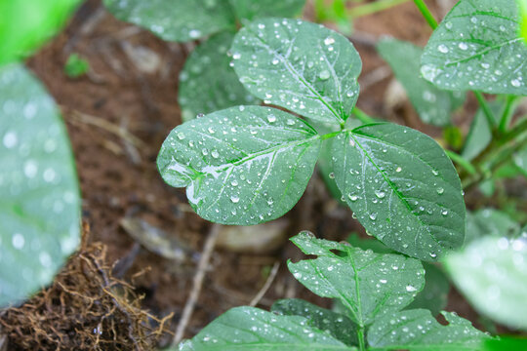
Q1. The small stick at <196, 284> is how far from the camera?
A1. ~350 mm

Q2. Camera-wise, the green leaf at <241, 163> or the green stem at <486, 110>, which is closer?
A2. the green leaf

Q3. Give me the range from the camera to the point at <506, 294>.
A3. ~193 mm

